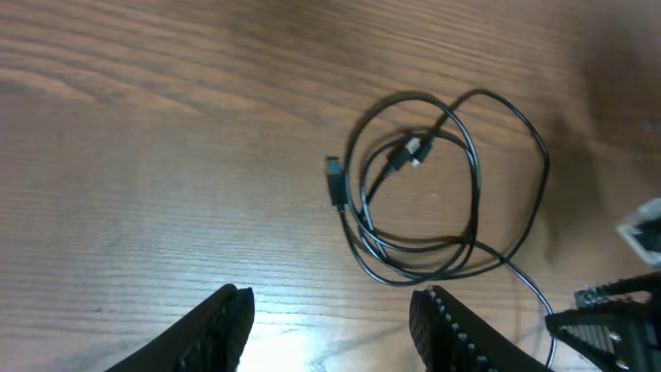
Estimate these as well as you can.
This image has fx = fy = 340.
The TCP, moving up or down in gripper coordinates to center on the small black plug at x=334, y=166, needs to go 4.4 centimetres down.
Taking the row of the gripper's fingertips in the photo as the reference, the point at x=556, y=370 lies below it.
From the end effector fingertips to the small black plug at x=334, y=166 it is 20.9 centimetres.
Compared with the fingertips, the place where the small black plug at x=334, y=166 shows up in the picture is higher.
